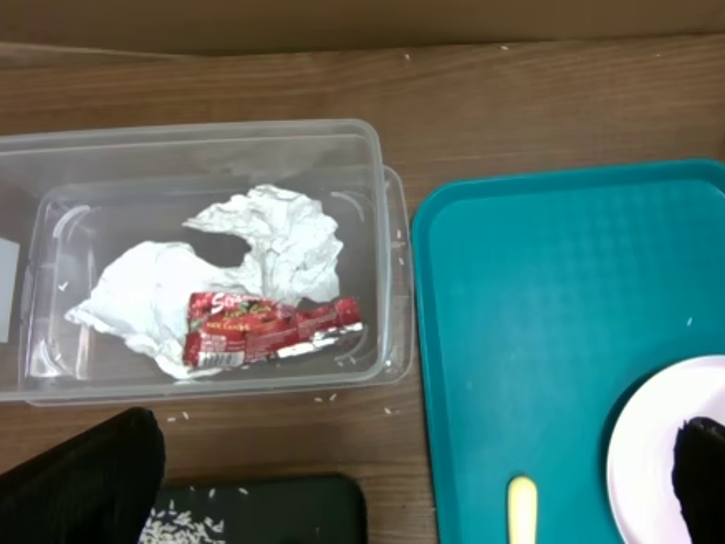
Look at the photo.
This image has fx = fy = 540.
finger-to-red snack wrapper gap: 34.8 centimetres
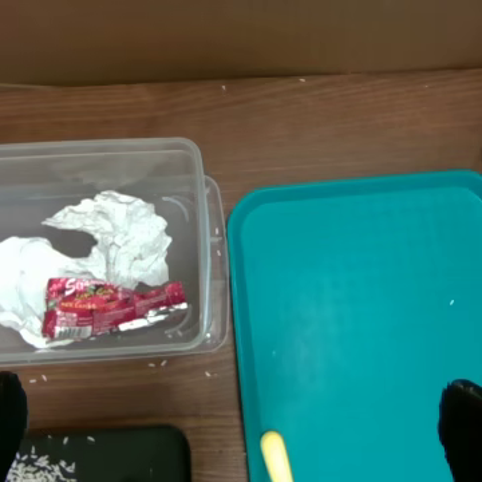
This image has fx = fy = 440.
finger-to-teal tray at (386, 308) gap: 39.0 centimetres
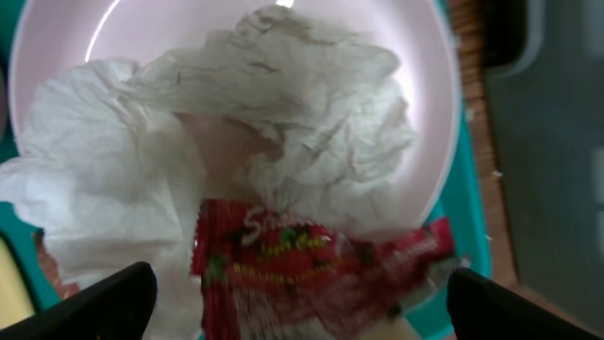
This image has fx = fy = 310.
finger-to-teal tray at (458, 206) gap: 12.5 centimetres
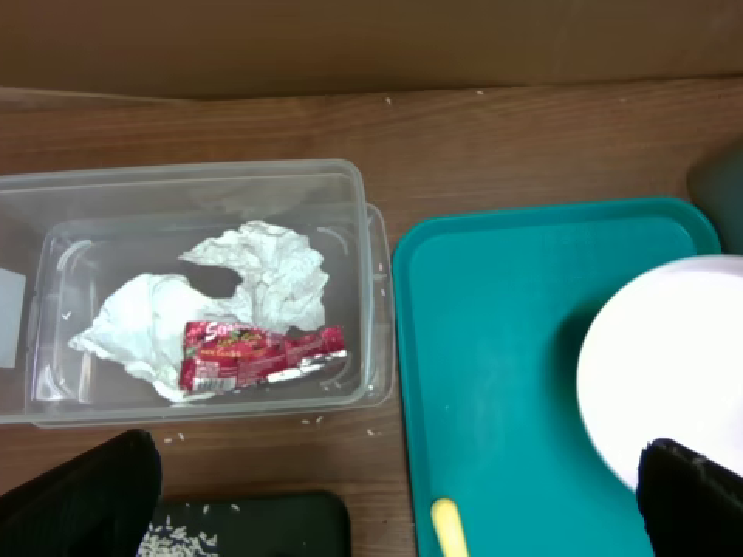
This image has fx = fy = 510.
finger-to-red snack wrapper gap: 34.8 centimetres
